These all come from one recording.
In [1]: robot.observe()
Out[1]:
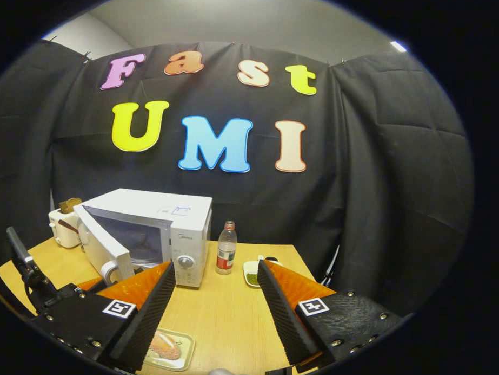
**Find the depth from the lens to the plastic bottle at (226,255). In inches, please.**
approximately 20.2 inches

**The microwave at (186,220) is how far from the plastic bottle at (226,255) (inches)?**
approximately 8.1 inches

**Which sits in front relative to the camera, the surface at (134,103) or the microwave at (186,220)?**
the microwave at (186,220)

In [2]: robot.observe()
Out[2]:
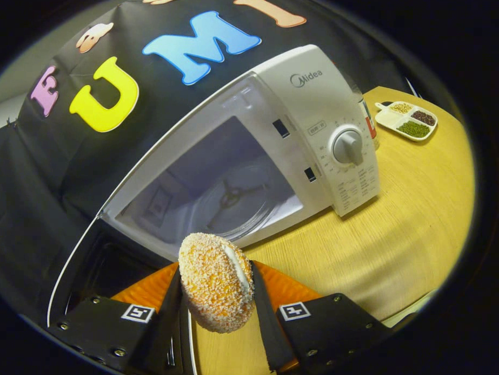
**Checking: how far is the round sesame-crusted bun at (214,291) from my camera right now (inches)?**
approximately 3.6 inches

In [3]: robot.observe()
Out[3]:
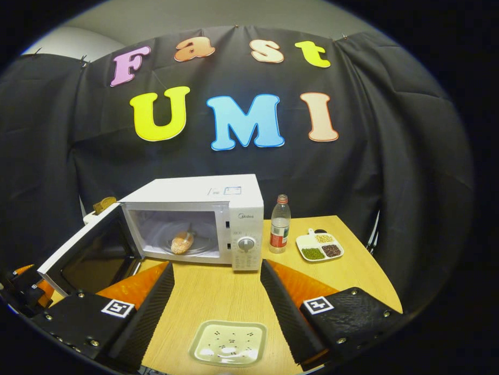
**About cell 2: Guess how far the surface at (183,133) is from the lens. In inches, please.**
approximately 6.3 inches

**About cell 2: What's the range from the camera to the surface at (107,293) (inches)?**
approximately 4.8 inches

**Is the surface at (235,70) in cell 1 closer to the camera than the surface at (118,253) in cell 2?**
no

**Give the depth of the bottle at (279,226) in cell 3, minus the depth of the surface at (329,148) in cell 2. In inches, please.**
14.1 inches

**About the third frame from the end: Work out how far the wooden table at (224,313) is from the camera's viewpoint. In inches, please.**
approximately 13.5 inches

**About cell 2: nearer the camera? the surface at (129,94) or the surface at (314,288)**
the surface at (314,288)

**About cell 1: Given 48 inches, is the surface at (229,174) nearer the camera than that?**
yes

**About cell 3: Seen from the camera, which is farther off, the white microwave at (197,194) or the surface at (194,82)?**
the surface at (194,82)

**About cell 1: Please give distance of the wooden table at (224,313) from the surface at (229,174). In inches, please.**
approximately 25.9 inches

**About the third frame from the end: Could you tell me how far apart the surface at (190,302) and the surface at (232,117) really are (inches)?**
approximately 34.5 inches

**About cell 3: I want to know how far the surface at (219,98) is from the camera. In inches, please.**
approximately 28.9 inches

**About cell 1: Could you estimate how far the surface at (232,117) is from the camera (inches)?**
approximately 31.5 inches

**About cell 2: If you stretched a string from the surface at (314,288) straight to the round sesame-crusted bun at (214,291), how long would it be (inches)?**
approximately 6.6 inches

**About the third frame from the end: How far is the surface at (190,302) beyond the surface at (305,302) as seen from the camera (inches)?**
approximately 11.3 inches

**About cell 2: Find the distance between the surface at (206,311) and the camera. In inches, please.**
approximately 3.3 inches

